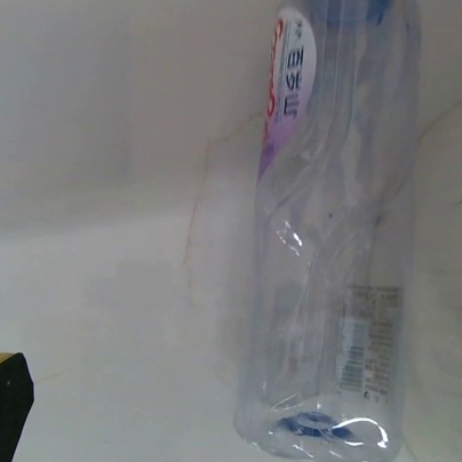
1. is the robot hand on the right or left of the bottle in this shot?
Left.
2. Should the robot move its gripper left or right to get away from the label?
Left.
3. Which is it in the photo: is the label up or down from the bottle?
Up.
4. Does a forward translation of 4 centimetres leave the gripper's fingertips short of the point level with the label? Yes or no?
Yes.
